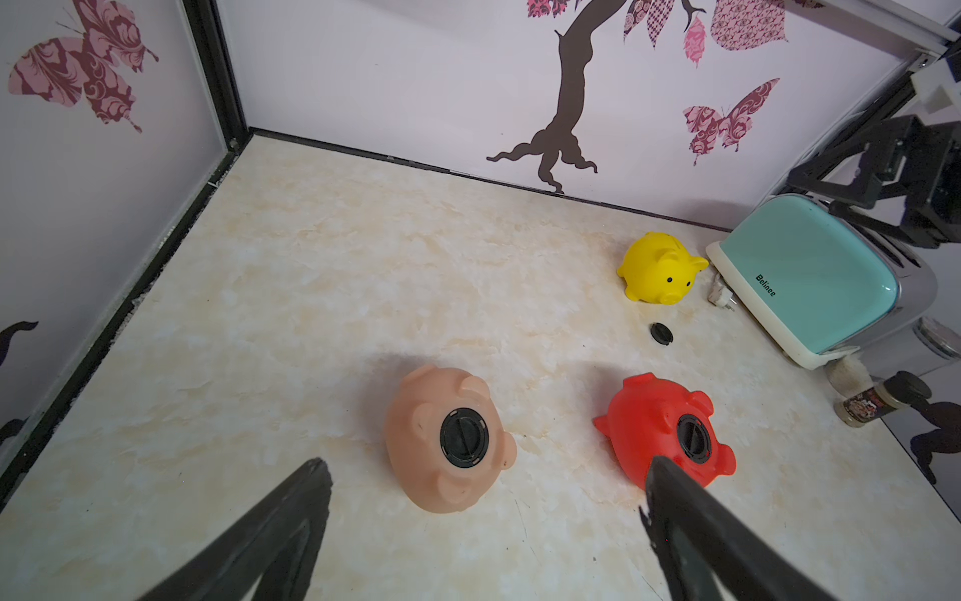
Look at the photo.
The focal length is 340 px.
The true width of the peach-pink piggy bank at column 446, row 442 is 3.8 inches.
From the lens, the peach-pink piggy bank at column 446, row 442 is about 10.8 inches away.
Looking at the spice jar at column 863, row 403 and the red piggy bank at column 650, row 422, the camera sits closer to the red piggy bank.
